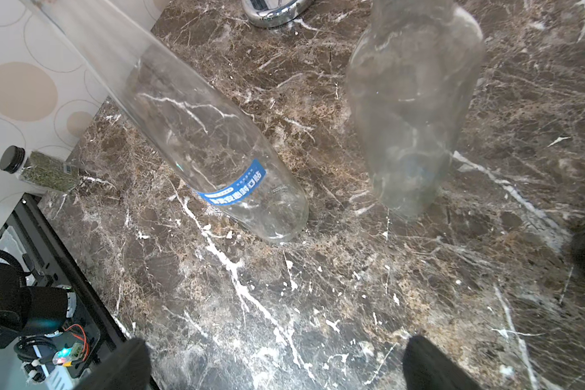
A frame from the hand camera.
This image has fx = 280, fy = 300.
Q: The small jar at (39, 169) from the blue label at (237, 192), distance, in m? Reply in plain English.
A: Between the small jar at (39, 169) and the blue label at (237, 192), the distance is 0.471 metres.
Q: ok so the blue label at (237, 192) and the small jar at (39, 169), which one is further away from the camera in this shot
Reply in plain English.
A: Depth comparison of the blue label at (237, 192) and the small jar at (39, 169): the farther is the small jar.
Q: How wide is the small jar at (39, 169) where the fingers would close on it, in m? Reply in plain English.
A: The width across the small jar at (39, 169) works out to 0.052 metres.
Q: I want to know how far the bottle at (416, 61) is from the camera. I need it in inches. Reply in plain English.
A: The camera is separated from the bottle at (416, 61) by 4.7 inches.
